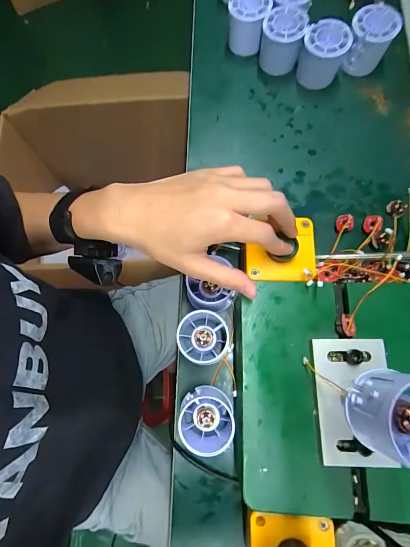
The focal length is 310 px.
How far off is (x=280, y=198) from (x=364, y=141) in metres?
0.23

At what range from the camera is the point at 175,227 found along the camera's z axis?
0.826ft

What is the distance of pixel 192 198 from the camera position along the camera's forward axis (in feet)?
0.83

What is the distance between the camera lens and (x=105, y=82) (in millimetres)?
886

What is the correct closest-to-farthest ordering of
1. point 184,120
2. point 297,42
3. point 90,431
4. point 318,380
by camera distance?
point 318,380
point 90,431
point 297,42
point 184,120

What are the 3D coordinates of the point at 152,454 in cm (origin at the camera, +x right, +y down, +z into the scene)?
(-9.2, 31.7, 53.2)

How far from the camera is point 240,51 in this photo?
0.45 m

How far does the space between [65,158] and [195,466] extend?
41.42 inches

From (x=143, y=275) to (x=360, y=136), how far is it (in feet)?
1.44

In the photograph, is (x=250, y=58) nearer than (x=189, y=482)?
No

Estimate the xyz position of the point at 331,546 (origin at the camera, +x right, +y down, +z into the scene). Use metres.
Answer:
(0.100, 0.219, 0.252)

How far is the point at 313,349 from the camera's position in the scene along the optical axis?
10.97 inches

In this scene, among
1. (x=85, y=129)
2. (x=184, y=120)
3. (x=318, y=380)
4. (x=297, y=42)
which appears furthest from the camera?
(x=85, y=129)

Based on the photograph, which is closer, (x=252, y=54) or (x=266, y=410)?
(x=266, y=410)

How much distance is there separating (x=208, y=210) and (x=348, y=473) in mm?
244

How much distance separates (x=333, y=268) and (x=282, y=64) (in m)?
0.30

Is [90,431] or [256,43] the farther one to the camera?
[256,43]

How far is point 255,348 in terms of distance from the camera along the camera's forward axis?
28.4 centimetres

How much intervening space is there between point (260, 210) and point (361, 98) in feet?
0.99

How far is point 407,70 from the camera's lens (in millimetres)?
427

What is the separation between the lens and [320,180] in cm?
40.0

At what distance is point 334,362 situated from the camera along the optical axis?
274 mm

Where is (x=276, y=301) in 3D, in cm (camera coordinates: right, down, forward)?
(6.6, 2.6, 29.5)
